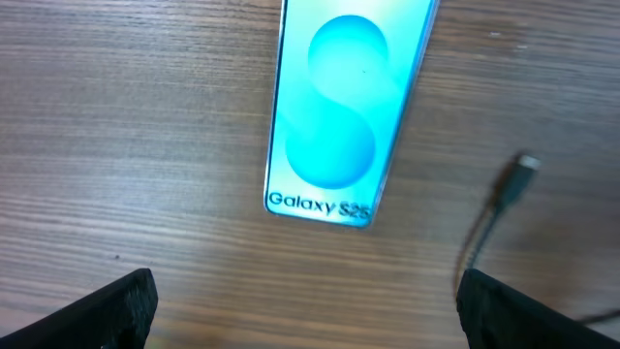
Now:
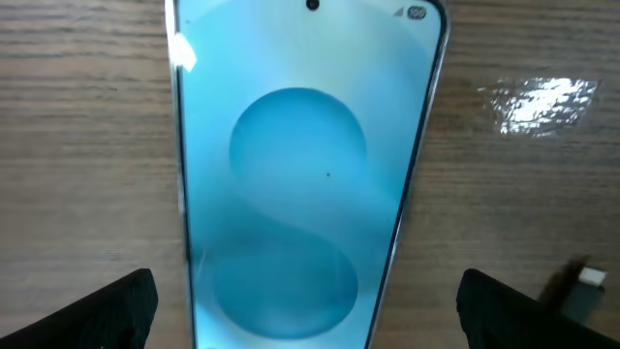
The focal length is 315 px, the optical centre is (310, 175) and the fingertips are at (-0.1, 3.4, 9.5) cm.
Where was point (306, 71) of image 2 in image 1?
[358, 5]
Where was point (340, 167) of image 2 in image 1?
[371, 67]
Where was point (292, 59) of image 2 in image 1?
out of view
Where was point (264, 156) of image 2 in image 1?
[328, 57]
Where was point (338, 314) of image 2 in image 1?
[361, 171]
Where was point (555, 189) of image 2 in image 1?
[508, 98]
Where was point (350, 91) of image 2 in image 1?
[381, 18]
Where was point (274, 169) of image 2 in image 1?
[333, 65]
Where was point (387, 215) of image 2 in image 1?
[397, 103]
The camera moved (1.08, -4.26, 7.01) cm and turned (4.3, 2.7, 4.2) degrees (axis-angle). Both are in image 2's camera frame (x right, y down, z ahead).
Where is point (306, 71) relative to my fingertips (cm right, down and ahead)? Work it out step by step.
Match in image 1: (358, 5)
Lens distortion: small
With the camera's turn undone = (358, 5) rotated by (-4.3, -2.7, -4.2) degrees = (330, 33)
Shift in y = 33 − 71 = -38 px
Pixels from centre = 33 − 175 = -142 px
Depth = (focal length × move down − pixels from centre × move ahead) / shift = (315 × (-4.26) − (-142) × 7.01) / (-38) = (-1341.9 − (-995.42)) / (-38) = -346.48 / (-38) = 9.1 cm
Right of the camera = (x − centre x) × depth / focal length = (306 − 310) × 9.1 / 315 = -0.1 cm
Down from the camera = (y − centre y) × depth / focal length = (71 − 175) × 9.1 / 315 = -3.0 cm
From the fingertips = (right, down, depth) − fingertips = (-0.1, -3.0, 9.1) − (-0.1, 3.4, 9.5) = (0.0, -6.4, -0.4) cm
Between the fingers? no
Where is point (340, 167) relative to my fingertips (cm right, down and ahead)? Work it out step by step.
Match in image 1: (371, 67)
Lens distortion: small
With the camera's turn undone = (371, 67) rotated by (-4.3, -2.7, -4.2) degrees = (348, 90)
Shift in y = 90 − 167 = -77 px
Pixels from centre = 90 − 175 = -85 px
Depth = (focal length × move down − pixels from centre × move ahead) / shift = (315 × (-4.26) − (-85) × 7.01) / (-77) = (-1341.9 − (-595.85)) / (-77) = -746.05 / (-77) = 9.7 cm
Right of the camera = (x − centre x) × depth / focal length = (340 − 310) × 9.7 / 315 = 0.9 cm
Down from the camera = (y − centre y) × depth / focal length = (167 − 175) × 9.7 / 315 = -0.2 cm
From the fingertips = (right, down, depth) − fingertips = (0.9, -0.2, 9.7) − (-0.1, 3.4, 9.5) = (1.0, -3.6, 0.2) cm
Between the fingers? no
